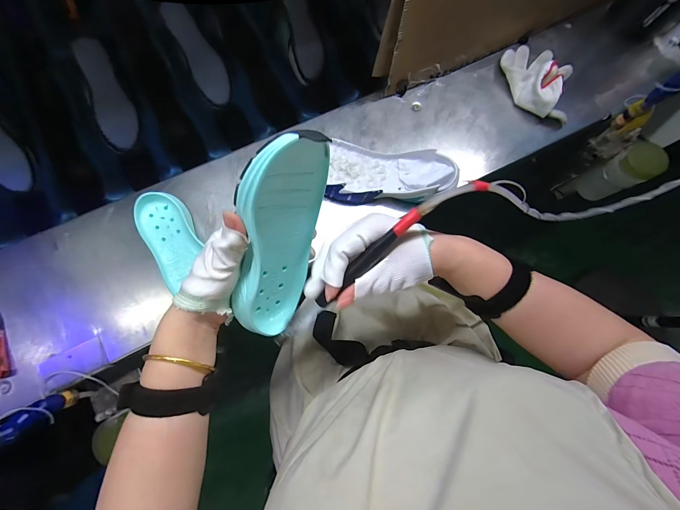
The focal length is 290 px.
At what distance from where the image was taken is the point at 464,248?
0.881ft

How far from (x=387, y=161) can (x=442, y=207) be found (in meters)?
0.78

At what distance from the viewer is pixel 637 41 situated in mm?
554

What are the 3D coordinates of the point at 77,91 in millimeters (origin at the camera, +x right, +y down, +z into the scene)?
(-472, -294, 527)

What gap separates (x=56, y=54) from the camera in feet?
1.79

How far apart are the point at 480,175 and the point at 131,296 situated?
602 millimetres

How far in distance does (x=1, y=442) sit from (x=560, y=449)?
540mm

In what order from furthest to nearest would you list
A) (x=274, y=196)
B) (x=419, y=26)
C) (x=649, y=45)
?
(x=649, y=45) > (x=419, y=26) > (x=274, y=196)

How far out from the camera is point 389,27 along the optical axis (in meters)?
0.42

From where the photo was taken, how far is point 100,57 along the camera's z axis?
0.51 m

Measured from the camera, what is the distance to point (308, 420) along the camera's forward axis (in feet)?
0.95

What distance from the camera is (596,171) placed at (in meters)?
0.60

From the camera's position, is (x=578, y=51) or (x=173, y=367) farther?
(x=578, y=51)

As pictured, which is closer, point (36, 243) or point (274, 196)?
point (274, 196)

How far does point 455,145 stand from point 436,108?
0.252 ft

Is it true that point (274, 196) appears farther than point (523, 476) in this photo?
Yes

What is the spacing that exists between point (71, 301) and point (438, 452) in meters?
0.53

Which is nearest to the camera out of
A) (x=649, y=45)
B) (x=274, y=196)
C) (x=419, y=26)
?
(x=274, y=196)

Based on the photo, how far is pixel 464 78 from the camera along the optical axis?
542mm

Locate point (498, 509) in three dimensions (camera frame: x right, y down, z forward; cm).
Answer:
(8.2, 13.3, 15.2)

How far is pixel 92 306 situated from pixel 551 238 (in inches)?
50.09

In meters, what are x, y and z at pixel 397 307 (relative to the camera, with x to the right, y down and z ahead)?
(0.082, 0.075, 0.418)

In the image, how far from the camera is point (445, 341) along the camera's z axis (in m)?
0.39
